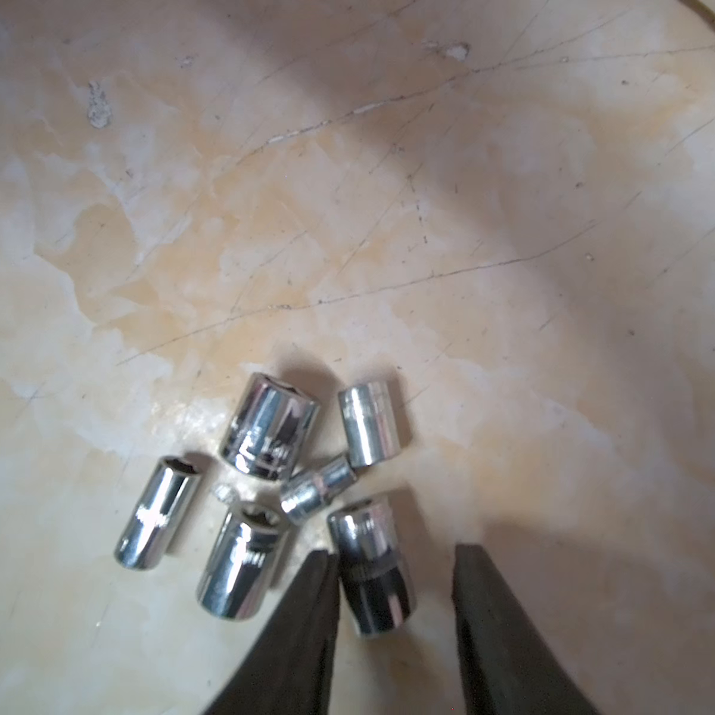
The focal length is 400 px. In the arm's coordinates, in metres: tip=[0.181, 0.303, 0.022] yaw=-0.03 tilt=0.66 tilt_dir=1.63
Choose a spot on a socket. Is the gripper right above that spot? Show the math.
Socket: pixel (371, 577)
Going straight down, the gripper lands at: (392, 575)
Offset right in the image ≈ -0.005 m
Offset up in the image ≈ 0.000 m
Image right, in the arm's axes = (cos(yaw), sin(yaw)) = (cos(-0.03), sin(-0.03)) = (1.000, -0.030)
Image up, in the arm's axes = (-sin(yaw), cos(yaw)) = (0.030, 1.000)
Move = offset right · image right + offset up · image up = -0.005 · (1.000, -0.030) + 0.000 · (0.030, 1.000) = (-0.005, 0.000) m
Goal = tip + move = (0.181, 0.303) + (-0.005, 0.000) = (0.176, 0.303) m
Length of the move = √((-0.005)² + 0.000²) = 0.005 m
Lined up (within 0.02 m)? 0.005 < 0.02, so yes
